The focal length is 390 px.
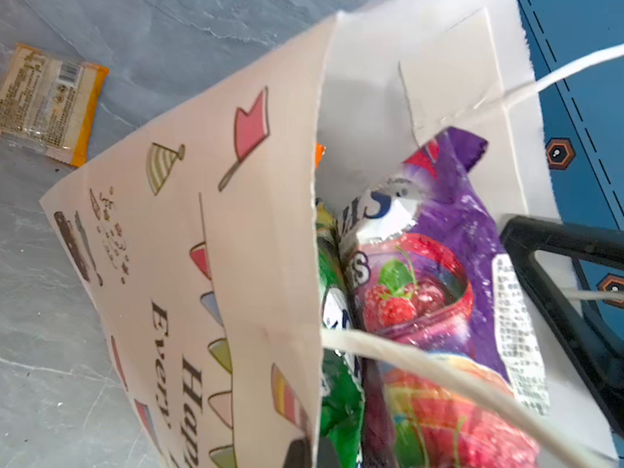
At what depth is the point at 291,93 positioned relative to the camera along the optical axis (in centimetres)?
8.2

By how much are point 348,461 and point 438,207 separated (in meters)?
0.077

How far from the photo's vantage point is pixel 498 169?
0.165 metres

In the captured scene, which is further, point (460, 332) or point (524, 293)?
point (524, 293)

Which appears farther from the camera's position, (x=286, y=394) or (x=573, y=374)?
(x=573, y=374)

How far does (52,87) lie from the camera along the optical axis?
0.367 m

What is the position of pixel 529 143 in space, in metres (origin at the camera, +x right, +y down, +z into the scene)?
(0.090, -0.035, 0.162)

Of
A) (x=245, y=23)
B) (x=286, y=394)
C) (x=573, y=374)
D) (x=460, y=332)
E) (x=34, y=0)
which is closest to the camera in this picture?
(x=286, y=394)

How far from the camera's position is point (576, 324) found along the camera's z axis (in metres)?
0.151

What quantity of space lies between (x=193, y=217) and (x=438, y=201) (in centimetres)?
7.8

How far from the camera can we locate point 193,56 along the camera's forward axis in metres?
0.463

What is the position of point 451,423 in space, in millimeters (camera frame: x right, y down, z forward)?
(38, 48, 106)

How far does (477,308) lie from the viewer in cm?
12.0

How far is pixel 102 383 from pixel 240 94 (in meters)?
0.324

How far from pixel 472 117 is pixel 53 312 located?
13.61 inches

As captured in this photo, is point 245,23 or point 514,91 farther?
point 245,23

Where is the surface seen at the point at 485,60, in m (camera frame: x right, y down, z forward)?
(0.069, -0.065, 0.157)

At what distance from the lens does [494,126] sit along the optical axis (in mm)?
162

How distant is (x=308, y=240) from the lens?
80 mm

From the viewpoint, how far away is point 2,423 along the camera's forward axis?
0.296 metres

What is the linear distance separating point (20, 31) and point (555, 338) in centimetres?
49.2

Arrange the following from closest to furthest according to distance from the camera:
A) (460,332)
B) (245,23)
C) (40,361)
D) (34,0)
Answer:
1. (460,332)
2. (40,361)
3. (34,0)
4. (245,23)

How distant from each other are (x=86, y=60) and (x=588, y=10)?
2.020 ft
